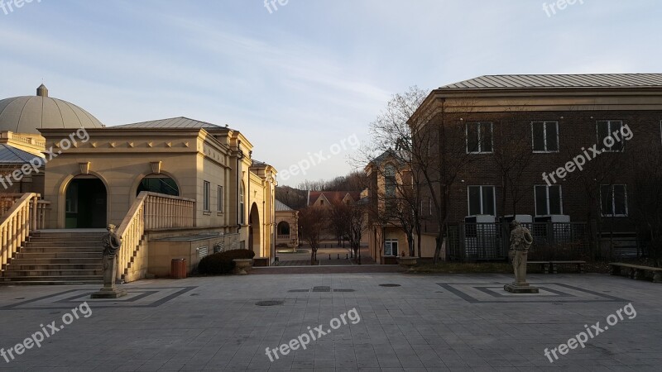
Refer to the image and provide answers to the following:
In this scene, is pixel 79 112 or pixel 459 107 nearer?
pixel 459 107

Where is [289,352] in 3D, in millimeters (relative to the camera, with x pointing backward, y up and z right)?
(-7355, -2620, -657)

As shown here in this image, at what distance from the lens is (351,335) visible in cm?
841

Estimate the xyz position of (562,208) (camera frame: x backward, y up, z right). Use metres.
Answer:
(-24.72, -1.20, 12.21)

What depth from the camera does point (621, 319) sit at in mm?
9695

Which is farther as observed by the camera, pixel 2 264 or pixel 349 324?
pixel 2 264

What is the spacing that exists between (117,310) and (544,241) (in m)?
18.2

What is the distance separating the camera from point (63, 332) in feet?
28.9

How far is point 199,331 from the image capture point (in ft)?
28.6

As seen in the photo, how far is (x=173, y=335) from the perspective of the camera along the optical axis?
8477 mm

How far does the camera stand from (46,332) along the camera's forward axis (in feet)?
28.9

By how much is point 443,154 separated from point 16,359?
17.6 metres

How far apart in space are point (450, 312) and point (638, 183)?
1622 centimetres

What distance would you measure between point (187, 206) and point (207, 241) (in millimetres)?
3010

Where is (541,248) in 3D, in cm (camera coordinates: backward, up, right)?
(-1967, -263, 885)

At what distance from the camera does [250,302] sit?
1184 centimetres

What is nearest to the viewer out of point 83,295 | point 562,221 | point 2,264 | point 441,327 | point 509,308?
point 441,327

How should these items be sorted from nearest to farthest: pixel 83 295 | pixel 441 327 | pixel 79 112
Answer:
1. pixel 441 327
2. pixel 83 295
3. pixel 79 112

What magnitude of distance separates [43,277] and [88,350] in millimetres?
10000

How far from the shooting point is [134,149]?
75.6 ft

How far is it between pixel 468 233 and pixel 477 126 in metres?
5.27

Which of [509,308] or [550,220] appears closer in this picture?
[509,308]

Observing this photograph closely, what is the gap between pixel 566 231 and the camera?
2180 centimetres
